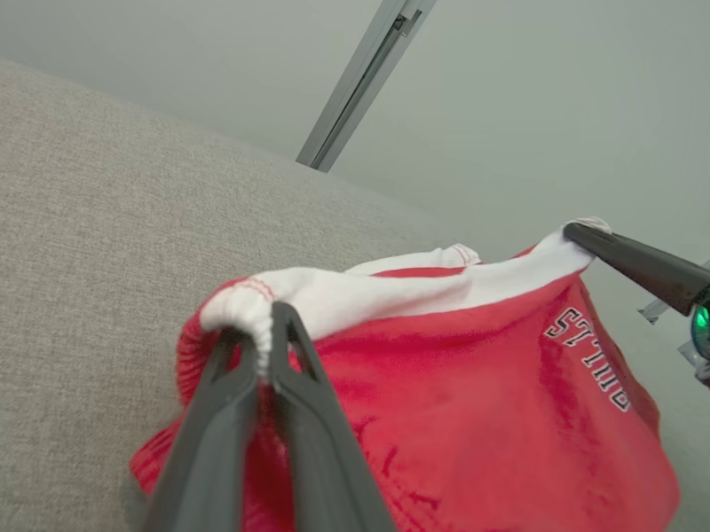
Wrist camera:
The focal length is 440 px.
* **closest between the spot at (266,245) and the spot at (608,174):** The spot at (266,245).
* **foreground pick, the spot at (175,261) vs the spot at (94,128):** The spot at (175,261).
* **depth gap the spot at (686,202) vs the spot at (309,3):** 45.3 cm.
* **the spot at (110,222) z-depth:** 18.2 cm.
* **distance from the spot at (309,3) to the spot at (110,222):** 49.4 cm.
